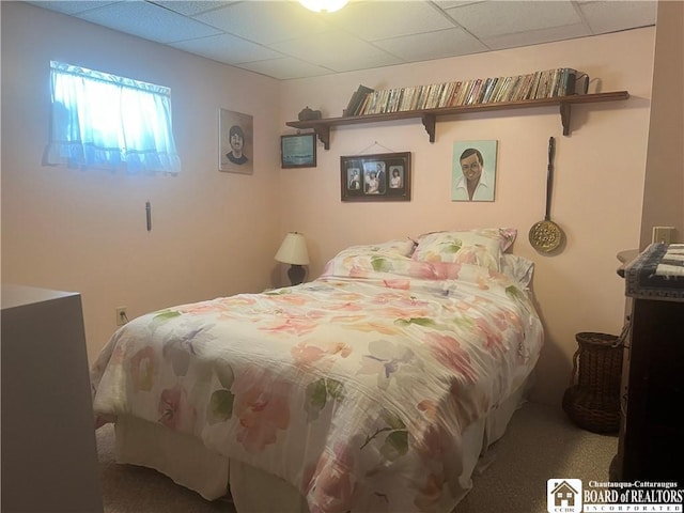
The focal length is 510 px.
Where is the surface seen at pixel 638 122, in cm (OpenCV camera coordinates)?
(161, -73, 274)

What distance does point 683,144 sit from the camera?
2.23m

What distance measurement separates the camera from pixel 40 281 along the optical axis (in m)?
2.64

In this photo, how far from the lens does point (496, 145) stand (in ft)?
10.4

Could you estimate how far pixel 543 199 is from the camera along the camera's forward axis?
3041 mm

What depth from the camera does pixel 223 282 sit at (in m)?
3.70

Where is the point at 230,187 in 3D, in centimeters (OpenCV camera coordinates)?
(-82, -50, 370)

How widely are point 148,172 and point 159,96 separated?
1.60 feet

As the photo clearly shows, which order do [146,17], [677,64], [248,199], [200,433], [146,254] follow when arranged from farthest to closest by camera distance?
[248,199] > [146,254] > [146,17] > [677,64] > [200,433]

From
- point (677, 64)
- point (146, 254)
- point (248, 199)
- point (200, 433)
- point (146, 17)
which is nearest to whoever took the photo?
point (200, 433)

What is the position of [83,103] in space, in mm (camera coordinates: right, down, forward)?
(-1396, -829, 2736)

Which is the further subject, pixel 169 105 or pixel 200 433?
pixel 169 105

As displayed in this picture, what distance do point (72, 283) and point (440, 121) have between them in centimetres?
245

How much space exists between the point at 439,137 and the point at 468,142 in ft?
0.69

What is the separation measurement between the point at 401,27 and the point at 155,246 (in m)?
1.96

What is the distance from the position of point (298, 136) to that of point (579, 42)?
6.69ft

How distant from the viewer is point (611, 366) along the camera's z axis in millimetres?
2617

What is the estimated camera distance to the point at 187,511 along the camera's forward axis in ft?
6.38

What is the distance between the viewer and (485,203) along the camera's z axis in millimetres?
3232

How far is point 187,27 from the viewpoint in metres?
2.79

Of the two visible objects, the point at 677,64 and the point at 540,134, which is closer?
the point at 677,64

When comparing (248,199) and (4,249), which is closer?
(4,249)

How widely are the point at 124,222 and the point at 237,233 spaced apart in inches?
36.5
